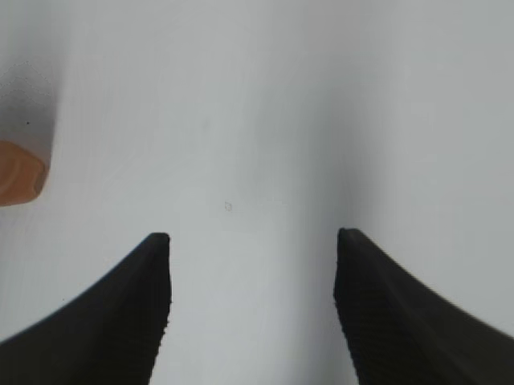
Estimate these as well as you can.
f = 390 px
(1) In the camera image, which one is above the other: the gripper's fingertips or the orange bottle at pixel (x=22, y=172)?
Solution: the orange bottle at pixel (x=22, y=172)
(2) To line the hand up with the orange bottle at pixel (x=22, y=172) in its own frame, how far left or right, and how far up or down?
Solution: left: 7.4 in and down: 2.3 in
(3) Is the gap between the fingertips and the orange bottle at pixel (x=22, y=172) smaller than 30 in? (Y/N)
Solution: Y
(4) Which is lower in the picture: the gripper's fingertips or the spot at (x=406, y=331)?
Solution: the spot at (x=406, y=331)
